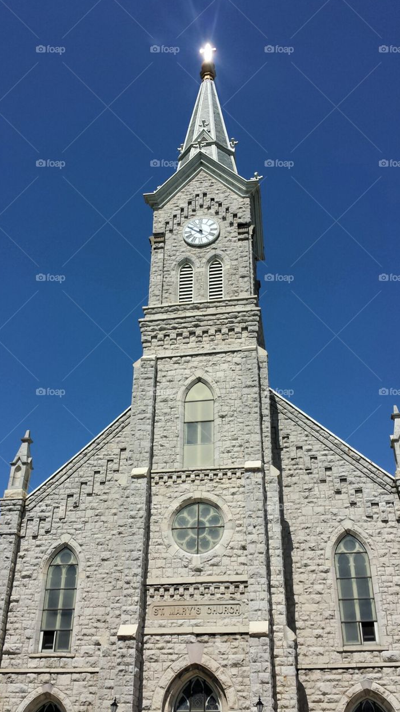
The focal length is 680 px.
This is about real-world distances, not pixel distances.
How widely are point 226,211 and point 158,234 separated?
294cm

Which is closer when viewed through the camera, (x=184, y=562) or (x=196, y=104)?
(x=184, y=562)

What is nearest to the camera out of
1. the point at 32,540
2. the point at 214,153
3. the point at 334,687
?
the point at 334,687

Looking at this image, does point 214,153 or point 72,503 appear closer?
point 72,503

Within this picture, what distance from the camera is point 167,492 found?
71.6ft

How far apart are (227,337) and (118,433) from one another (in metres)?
5.28

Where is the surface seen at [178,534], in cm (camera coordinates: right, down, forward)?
(-66, 553, 2112)

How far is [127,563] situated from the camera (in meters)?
20.5

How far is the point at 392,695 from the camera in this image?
19.0 meters

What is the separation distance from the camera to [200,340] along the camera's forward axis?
2464cm

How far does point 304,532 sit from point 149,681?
655cm

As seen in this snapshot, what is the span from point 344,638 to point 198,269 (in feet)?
46.1

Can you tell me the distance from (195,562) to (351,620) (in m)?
4.96

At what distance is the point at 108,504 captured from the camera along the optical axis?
76.0 feet

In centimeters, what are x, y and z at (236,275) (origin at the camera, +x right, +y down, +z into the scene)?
(140, -307, 2594)

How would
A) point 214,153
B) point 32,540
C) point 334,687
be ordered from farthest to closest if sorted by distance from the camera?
point 214,153 → point 32,540 → point 334,687

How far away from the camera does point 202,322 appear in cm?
2494

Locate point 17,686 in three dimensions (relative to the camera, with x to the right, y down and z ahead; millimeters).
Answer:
(-5475, 9921, 20394)

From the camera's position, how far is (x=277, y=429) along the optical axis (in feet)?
78.9

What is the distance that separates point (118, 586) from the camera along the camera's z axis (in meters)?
20.9

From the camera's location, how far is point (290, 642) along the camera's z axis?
1871 cm

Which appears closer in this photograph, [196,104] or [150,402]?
[150,402]

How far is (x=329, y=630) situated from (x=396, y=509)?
4.30 meters
